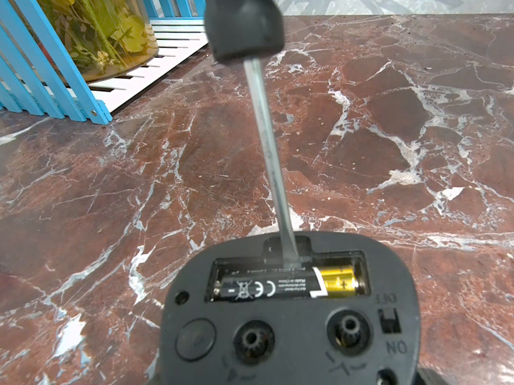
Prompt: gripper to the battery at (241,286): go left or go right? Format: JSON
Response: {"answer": "left"}

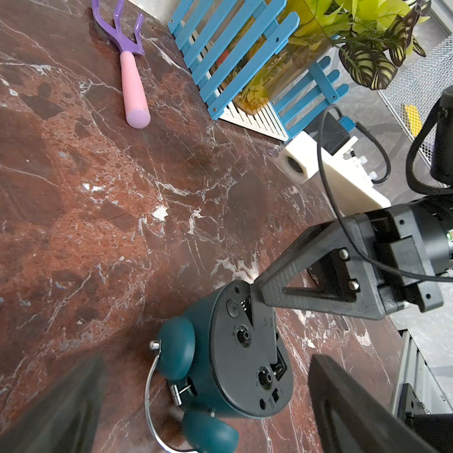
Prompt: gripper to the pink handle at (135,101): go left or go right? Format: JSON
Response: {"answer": "left"}

